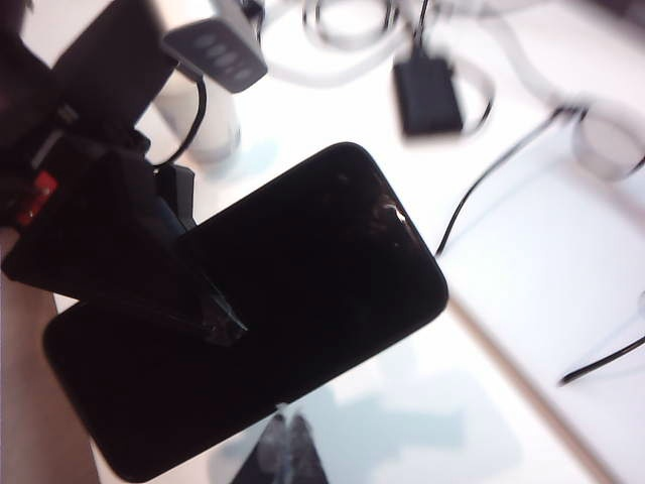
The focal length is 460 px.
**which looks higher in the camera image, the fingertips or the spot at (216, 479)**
the fingertips

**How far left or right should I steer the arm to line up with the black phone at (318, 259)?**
0.004 meters to the right

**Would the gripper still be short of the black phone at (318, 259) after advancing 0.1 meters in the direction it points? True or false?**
false

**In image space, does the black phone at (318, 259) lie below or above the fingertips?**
above

